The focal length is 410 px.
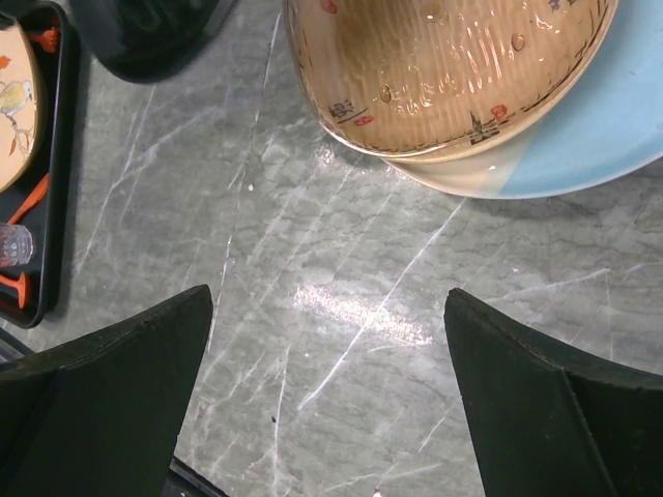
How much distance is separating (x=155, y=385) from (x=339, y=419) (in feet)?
0.690

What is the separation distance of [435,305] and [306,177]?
13.0 cm

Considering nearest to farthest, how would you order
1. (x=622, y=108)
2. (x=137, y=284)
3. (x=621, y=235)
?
(x=622, y=108) < (x=621, y=235) < (x=137, y=284)

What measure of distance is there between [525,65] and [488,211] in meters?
0.088

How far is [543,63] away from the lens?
173 mm

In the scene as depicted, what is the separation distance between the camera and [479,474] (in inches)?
9.76

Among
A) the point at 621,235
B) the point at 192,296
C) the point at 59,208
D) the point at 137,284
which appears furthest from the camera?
the point at 59,208

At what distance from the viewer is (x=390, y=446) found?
0.274 m

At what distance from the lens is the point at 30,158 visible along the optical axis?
425 millimetres

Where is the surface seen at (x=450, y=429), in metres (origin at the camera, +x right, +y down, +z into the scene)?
(0.070, 0.115, 0.255)

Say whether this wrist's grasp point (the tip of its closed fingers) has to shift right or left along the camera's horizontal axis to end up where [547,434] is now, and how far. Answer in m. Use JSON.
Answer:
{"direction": "right", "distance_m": 0.044}

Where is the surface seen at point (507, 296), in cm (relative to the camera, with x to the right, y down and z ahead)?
(9.9, 3.0, 23.9)

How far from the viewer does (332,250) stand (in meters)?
0.291

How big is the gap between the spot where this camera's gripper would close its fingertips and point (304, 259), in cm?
15.4

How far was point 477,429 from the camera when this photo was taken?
114 millimetres

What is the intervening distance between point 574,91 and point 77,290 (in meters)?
0.476

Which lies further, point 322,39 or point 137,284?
point 137,284

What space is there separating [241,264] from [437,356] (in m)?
0.167

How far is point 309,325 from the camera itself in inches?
11.84

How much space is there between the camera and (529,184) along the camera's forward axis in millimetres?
188

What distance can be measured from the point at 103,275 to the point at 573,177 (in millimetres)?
420

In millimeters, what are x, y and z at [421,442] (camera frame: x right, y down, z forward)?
(53, 128, 264)

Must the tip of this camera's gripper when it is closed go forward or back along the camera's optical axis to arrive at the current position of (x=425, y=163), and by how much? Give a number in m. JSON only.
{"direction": "forward", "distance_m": 0.045}

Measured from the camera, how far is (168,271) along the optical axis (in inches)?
14.46

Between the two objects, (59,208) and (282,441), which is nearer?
(282,441)

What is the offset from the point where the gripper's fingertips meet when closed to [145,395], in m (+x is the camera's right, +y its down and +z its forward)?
(-0.043, 0.019, -0.048)

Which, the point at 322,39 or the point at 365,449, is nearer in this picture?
the point at 322,39
